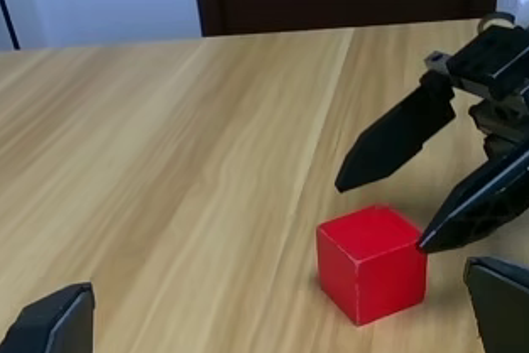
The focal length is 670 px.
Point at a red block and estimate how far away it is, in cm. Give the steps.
Pixel: (374, 271)
Endpoints: (355, 214), (388, 313)
Span in the image = √((388 − 355)² + (313 − 214)²) = 104 px
Real span ≈ 5.2 cm
Distance from the camera = focal length × real span ÷ span in the image = 670 × 5.2 ÷ 104 = 33.5 cm
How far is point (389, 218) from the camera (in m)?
0.332
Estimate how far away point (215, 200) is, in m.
0.448
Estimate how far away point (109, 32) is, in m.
2.056
